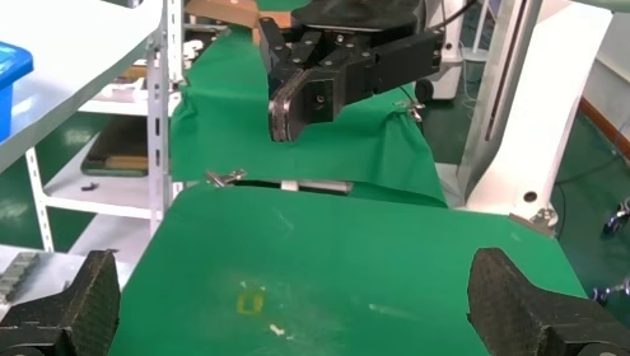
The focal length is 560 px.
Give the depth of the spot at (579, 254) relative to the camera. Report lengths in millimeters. The depth is 2347 mm.
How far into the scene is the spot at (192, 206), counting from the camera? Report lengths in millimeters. The spot at (192, 206) sits about 853 mm away.
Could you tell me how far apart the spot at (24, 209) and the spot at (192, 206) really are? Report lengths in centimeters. Approximately 151.0 cm.
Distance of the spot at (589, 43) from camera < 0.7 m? no
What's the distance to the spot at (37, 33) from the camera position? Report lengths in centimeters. 61.7 cm or so.
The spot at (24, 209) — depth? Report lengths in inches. The spot at (24, 209) sits about 80.2 in away.
